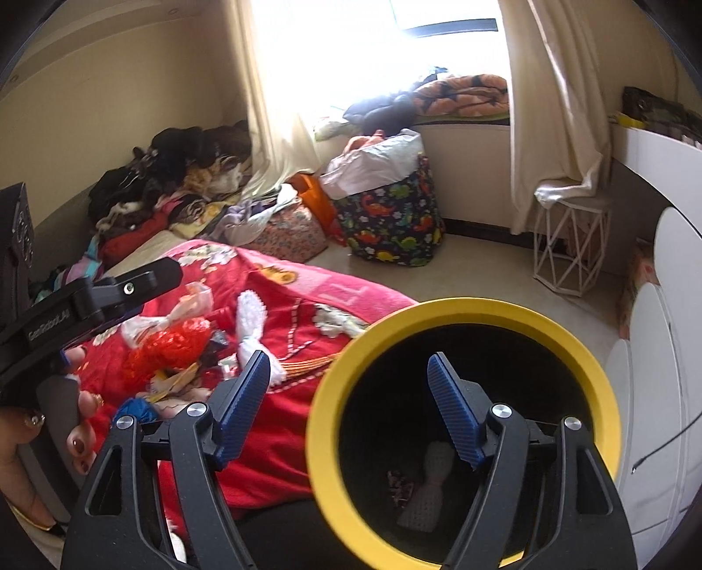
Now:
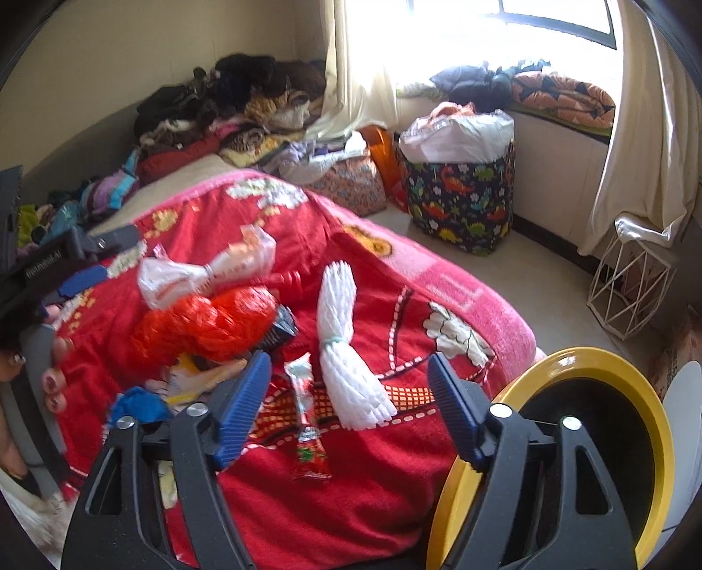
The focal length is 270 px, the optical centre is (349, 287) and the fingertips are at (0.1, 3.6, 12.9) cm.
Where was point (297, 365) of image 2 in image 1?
[225, 360]
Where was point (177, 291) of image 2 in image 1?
[149, 334]
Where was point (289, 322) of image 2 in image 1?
[222, 338]
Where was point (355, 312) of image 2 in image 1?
[267, 324]
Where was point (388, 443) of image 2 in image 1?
[291, 399]
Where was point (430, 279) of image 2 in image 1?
[322, 289]
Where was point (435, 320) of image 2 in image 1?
[320, 314]
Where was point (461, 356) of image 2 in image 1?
[341, 334]
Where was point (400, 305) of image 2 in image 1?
[296, 311]
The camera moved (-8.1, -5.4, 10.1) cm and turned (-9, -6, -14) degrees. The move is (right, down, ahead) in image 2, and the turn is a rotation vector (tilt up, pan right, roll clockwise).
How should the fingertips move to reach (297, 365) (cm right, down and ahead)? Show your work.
In image 1: (225, 360)
Lens distortion: large, but it mostly cancels out here
With the camera's turn undone = (225, 360) rotated by (9, 6, 14) degrees = (252, 288)
Shift in y = 288 - 365 = -77 px
Pixels from centre = 288 - 287 = 1 px
Depth = (focal length * move down - pixels from centre * move ahead) / shift = (270 * (-5.4) - 1 * 10.1) / (-77) = (-1458 - 10.1) / (-77) = -1468.1 / (-77) = 19.1 cm
Right of the camera ≈ -3.8 cm
Down from the camera ≈ 5.7 cm
From the fingertips = (right, down, depth) - fingertips = (-3.8, 5.7, 19.1) - (0.1, 3.6, 12.9) = (-3.9, 2.1, 6.2) cm
Between the fingers? no
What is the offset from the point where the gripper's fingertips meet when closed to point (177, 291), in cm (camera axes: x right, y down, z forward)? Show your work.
In image 1: (149, 334)
Lens distortion: large, but it mostly cancels out here
With the camera's turn undone = (149, 334) rotated by (9, 6, 14) degrees = (190, 247)
Shift in y = 247 - 291 = -44 px
Pixels from centre = 247 - 287 = -40 px
Depth = (focal length * move down - pixels from centre * move ahead) / shift = (270 * (-5.4) - (-40) * 10.1) / (-44) = (-1458 - (-404)) / (-44) = -1054 / (-44) = 24.0 cm
Right of the camera ≈ -17.8 cm
Down from the camera ≈ 0.4 cm
From the fingertips = (right, down, depth) - fingertips = (-17.8, 0.4, 24.0) - (0.1, 3.6, 12.9) = (-17.9, -3.2, 11.1) cm
Between the fingers? no
